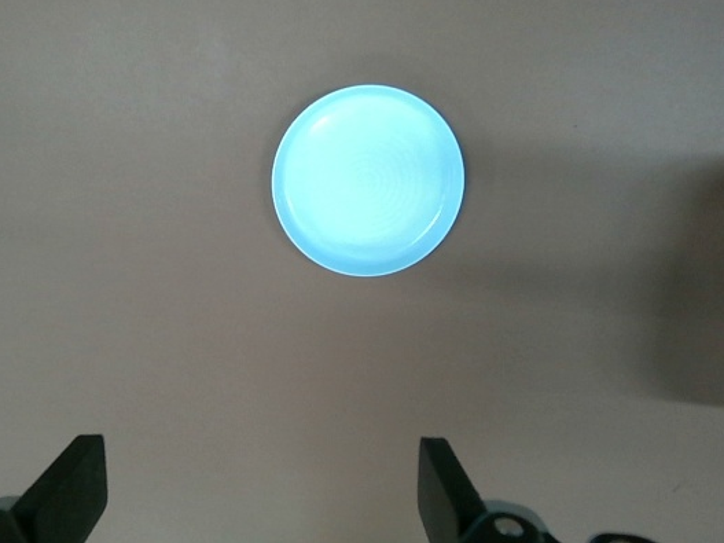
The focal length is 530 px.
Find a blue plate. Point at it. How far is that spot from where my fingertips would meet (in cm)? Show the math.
Where the fingertips would meet: at (262, 465), depth ≈ 16.4 cm
Blue plate: at (368, 180), depth ≈ 53.2 cm
Forward = object depth − fingertip depth = 53.2 − 16.4 = 36.8 cm
Right of the fingertips ≈ 8.3 cm
Down from the fingertips ≈ -14.6 cm
Distance = √(forward² + right² + down²) = √(36.8² + 8.3² + (-14.6)²) = 40.5 cm
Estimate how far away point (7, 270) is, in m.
0.603
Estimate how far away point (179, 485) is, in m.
0.657
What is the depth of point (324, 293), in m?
0.572
